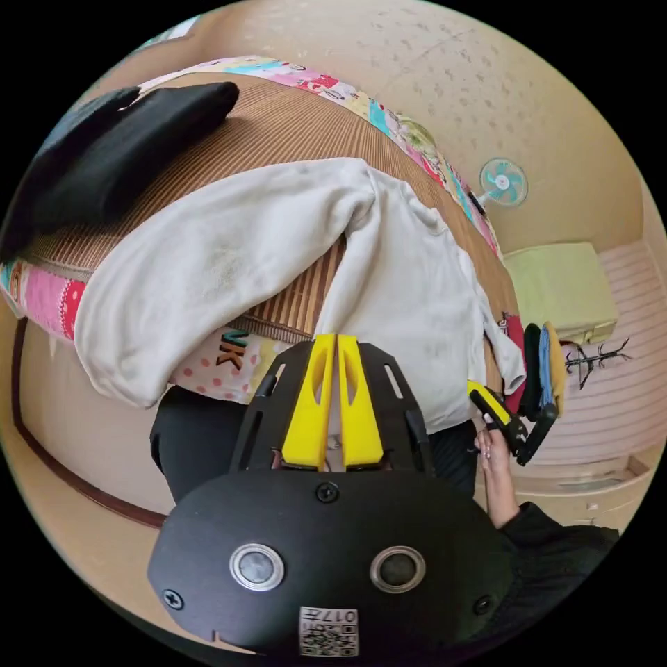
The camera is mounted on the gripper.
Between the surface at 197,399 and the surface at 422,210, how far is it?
~56.7 cm
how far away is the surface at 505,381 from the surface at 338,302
~76.5 cm
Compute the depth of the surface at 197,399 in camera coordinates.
~17.4 cm
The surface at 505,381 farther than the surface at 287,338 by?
~37.8 cm
